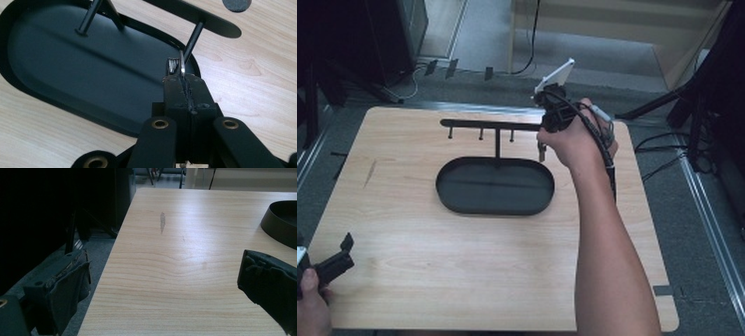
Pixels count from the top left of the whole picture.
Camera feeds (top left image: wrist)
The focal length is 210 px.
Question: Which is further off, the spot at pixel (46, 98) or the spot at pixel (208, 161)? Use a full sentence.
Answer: From the camera's viewpoint, the farther of the spot at pixel (46, 98) and the spot at pixel (208, 161) is the spot at pixel (46, 98).

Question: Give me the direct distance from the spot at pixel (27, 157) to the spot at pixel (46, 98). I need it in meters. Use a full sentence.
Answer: As the crow flies, the spot at pixel (27, 157) to the spot at pixel (46, 98) is 0.089 m.

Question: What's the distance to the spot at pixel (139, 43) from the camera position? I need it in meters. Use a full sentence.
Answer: The depth of the spot at pixel (139, 43) is 0.316 m.

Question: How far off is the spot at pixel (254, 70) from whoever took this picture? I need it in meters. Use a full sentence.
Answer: The z-distance from the camera to the spot at pixel (254, 70) is 0.310 m.

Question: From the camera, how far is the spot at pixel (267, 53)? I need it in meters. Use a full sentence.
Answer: From where the picture was taken, the spot at pixel (267, 53) is about 0.311 m away.

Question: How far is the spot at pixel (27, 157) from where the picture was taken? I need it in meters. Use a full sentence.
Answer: The spot at pixel (27, 157) appears at a camera distance of 0.313 m.

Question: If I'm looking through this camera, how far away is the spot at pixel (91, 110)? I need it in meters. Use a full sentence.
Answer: From the viewpoint of this photo, the spot at pixel (91, 110) is 0.314 m away.

